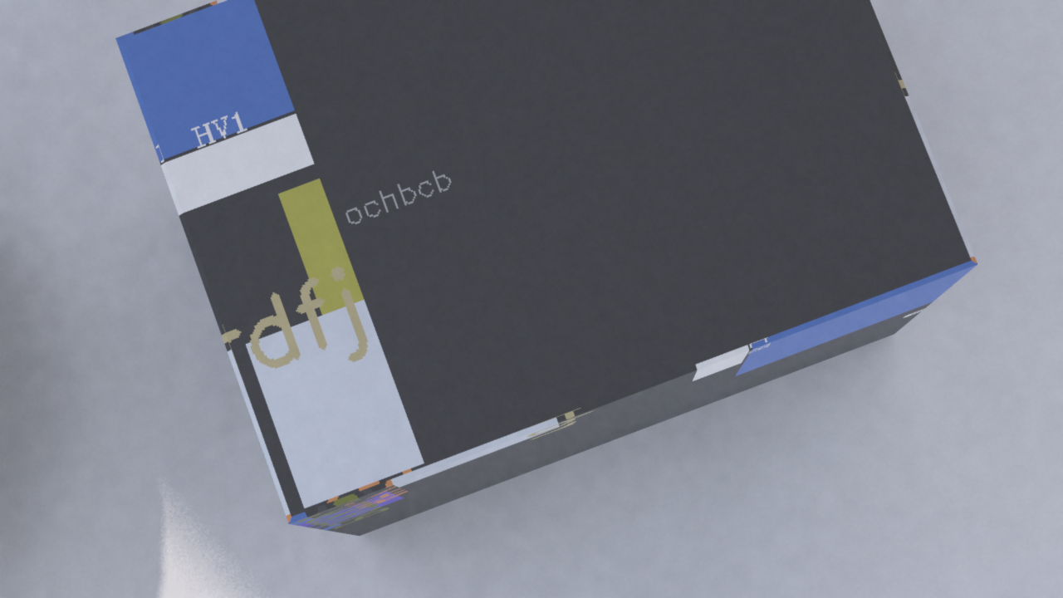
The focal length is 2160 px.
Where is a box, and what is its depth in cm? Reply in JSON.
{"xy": [531, 221], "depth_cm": 31.8}
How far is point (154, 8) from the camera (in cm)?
42.0
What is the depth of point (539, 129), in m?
0.319
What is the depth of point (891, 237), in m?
0.315
